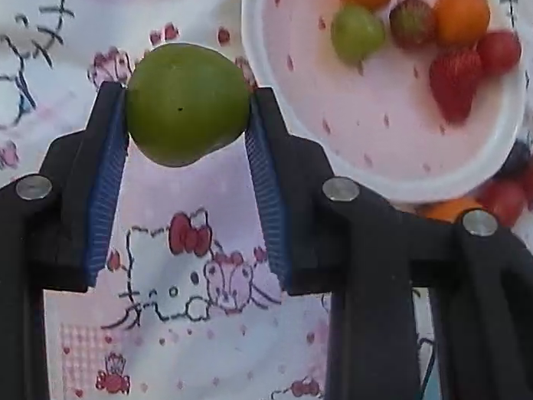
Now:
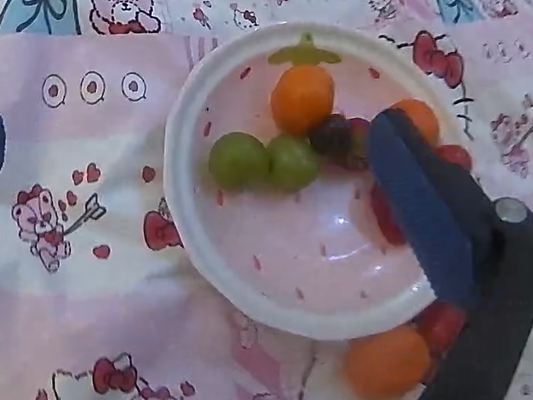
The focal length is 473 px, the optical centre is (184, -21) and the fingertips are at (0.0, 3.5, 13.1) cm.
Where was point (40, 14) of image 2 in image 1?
out of view
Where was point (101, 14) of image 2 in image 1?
out of view
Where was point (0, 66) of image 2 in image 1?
out of view
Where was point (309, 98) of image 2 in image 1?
out of view
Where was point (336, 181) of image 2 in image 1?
[396, 61]
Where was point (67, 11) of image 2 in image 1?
out of view
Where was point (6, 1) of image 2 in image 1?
out of view
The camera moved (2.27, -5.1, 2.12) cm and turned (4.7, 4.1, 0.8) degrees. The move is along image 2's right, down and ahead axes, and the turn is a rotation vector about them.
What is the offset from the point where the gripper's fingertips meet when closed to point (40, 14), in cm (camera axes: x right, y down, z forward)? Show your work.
Match in image 1: out of view, so can't triangulate
Depth ≈ 26.7 cm
Right of the camera ≈ -8.4 cm
Down from the camera ≈ 2.0 cm
Offset = (right, down, depth) − fingertips = (-8.4, 2.0, 26.7) − (0.0, 3.5, 13.1) = (-8.4, -1.5, 13.6) cm
Between the fingers? no
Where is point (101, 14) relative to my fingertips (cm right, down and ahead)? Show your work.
Match in image 1: out of view, so can't triangulate
Depth ≈ 27.6 cm
Right of the camera = (x − centre x) × depth ÷ focal length = (101 − 184) × 27.6 ÷ 473 = -4.8 cm
Down from the camera = (y − centre y) × depth ÷ focal length = (14 − (-21)) × 27.6 ÷ 473 = 2.0 cm
Offset = (right, down, depth) − fingertips = (-4.8, 2.0, 27.6) − (0.0, 3.5, 13.1) = (-4.8, -1.5, 14.5) cm
Between the fingers? no
